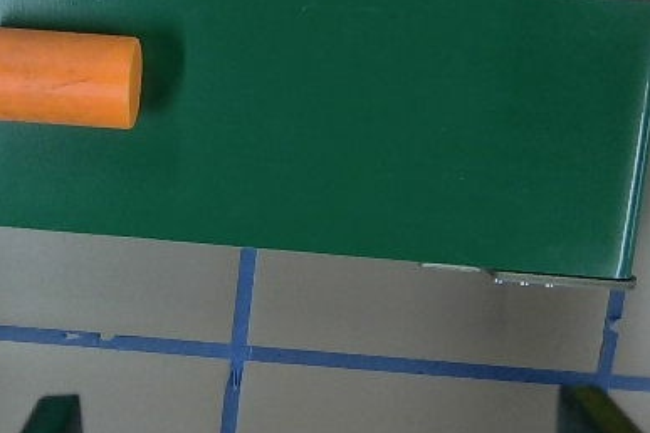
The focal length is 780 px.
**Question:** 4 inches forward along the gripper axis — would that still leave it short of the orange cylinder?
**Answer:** yes

